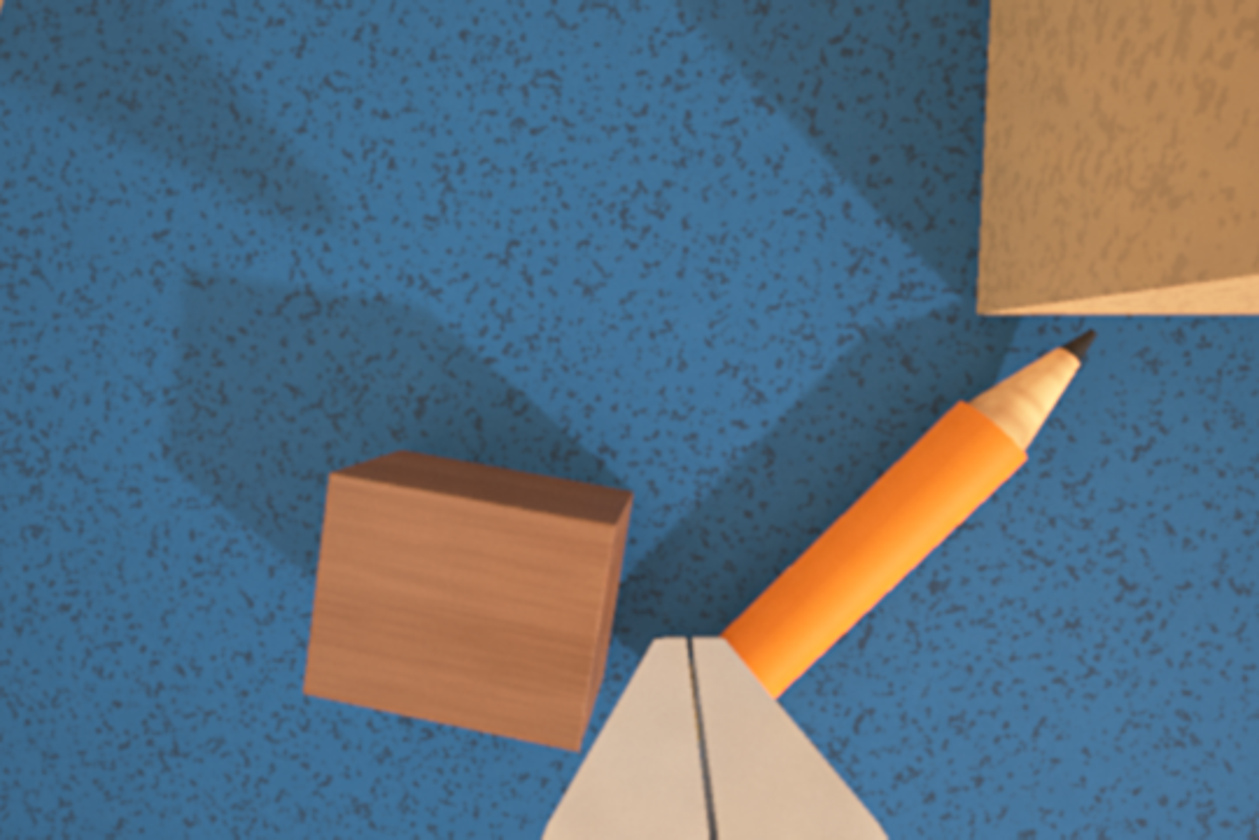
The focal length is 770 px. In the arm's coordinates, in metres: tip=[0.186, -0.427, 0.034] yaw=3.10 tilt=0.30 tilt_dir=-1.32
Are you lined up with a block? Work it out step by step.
Block: at (467, 596)
Going straight down, the gripper lands at: (695, 546)
Gap right in the picture: about -0.043 m
Gap up in the picture: about -0.001 m
Picture right, in the arm's axes = (cos(yaw), sin(yaw)) = (cos(3.10), sin(3.10)) = (-0.999, 0.042)
Picture up, in the arm's axes = (-sin(yaw), cos(yaw)) = (-0.042, -0.999)
Move = gap right * picture right + gap up * picture up = -0.043 * (-0.999, 0.042) + (-0.001) * (-0.042, -0.999) = (0.043, -0.001) m
New position = tip + move = (0.186, -0.427) + (0.043, -0.001) = (0.229, -0.428) m
Length of the move = sqrt(0.043^2 + (-0.001)^2) = 0.043 m
Lined up (within 0.02 m)? 0.043 >= 0.02, so no
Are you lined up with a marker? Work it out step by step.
Marker: at (898, 521)
Going straight down, the gripper lands at: (695, 546)
Gap right in the picture: about 0.042 m
Gap up in the picture: about 0.010 m
Picture right, in the arm's axes = (cos(yaw), sin(yaw)) = (cos(3.10), sin(3.10)) = (-0.999, 0.042)
Picture up, in the arm's axes = (-sin(yaw), cos(yaw)) = (-0.042, -0.999)
Move = gap right * picture right + gap up * picture up = 0.042 * (-0.999, 0.042) + 0.010 * (-0.042, -0.999) = (-0.042, -0.008) m
New position = tip + move = (0.186, -0.427) + (-0.042, -0.008) = (0.144, -0.435) m
Length of the move = sqrt((-0.042)^2 + (-0.008)^2) = 0.043 m
Lined up (within 0.02 m)? 0.043 >= 0.02, so no
